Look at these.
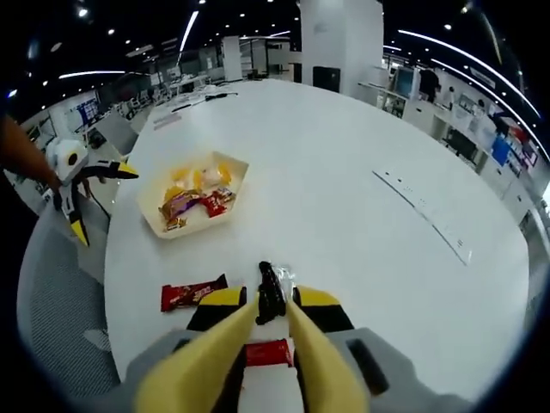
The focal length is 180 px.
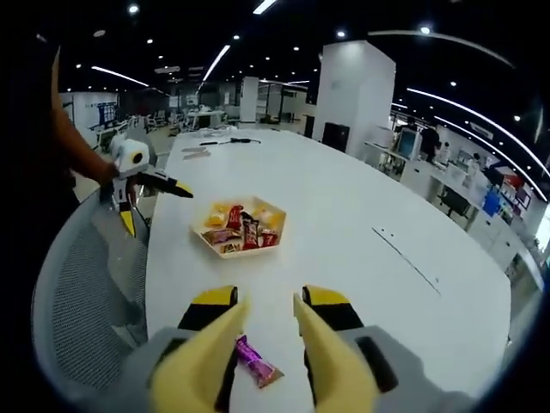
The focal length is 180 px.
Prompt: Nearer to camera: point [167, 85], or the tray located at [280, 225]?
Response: the tray located at [280, 225]

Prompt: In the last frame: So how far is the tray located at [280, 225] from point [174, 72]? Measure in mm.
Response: 7076 mm

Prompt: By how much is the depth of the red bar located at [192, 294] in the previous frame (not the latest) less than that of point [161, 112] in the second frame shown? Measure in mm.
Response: 4895 mm

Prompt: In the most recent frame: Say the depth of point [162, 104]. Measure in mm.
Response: 4944 mm

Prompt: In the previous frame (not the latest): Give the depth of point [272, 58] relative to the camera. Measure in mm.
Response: 4413 mm

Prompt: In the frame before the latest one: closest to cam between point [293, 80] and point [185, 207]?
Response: point [185, 207]

